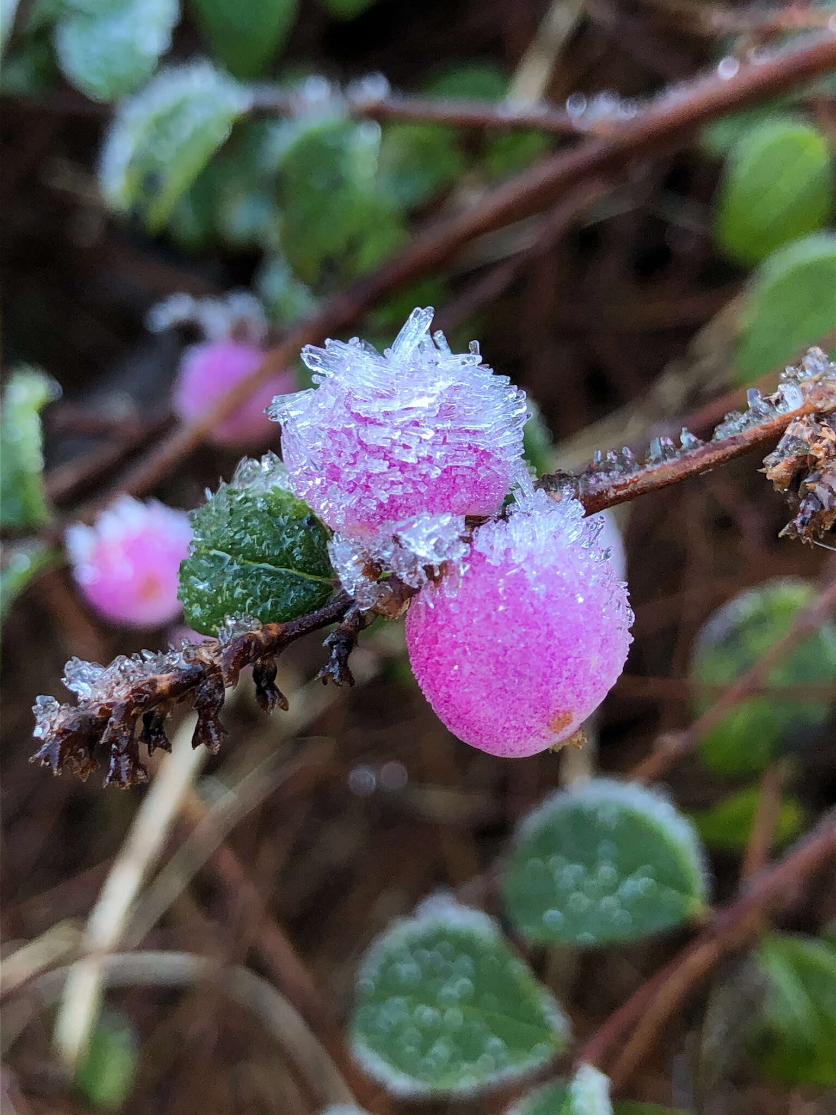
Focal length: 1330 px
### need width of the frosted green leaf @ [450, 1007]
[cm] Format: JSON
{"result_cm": 1.0}

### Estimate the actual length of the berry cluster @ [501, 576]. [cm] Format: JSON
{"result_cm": 1.4}

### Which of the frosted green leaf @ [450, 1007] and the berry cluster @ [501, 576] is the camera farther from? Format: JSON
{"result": "frosted green leaf"}

